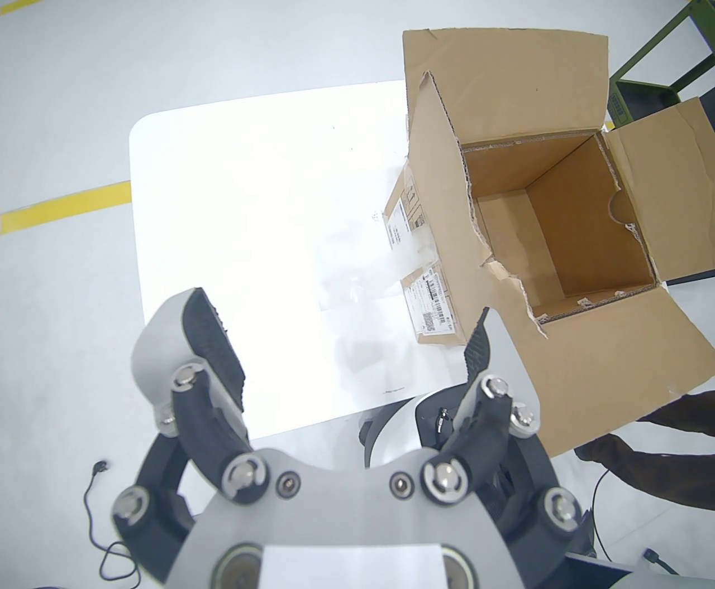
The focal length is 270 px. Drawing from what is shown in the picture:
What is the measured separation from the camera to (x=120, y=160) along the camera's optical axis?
3.458 ft

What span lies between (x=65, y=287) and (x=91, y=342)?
0.810ft

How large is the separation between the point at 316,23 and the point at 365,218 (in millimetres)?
1476

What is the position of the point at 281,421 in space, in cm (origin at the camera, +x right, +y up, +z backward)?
(-10.0, -19.2, -40.7)

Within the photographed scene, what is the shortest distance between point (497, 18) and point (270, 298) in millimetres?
2136

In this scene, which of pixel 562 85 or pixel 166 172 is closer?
pixel 562 85

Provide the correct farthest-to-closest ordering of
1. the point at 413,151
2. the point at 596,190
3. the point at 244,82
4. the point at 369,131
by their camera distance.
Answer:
the point at 244,82 > the point at 369,131 > the point at 596,190 > the point at 413,151

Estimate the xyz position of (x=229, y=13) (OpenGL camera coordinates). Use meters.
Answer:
(-0.585, 1.423, -1.219)

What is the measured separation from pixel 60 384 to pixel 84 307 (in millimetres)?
303

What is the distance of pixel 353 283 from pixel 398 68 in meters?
1.392

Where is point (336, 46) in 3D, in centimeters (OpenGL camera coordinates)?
(-5.0, 123.7, -124.7)

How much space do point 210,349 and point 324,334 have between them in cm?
33.7

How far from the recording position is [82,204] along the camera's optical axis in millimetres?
1014

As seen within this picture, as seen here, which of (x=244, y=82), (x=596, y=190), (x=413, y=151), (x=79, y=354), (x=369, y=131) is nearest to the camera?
(x=413, y=151)

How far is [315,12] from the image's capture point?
126.9 centimetres

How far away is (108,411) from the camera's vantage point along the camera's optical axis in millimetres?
941

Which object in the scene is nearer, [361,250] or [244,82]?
[361,250]

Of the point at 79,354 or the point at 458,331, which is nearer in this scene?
the point at 458,331

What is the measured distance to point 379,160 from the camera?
1.628ft

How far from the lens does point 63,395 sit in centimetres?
92.6

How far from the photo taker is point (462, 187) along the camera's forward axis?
19.6 cm

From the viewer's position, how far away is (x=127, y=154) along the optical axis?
106.1 cm

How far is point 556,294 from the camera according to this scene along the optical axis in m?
0.478
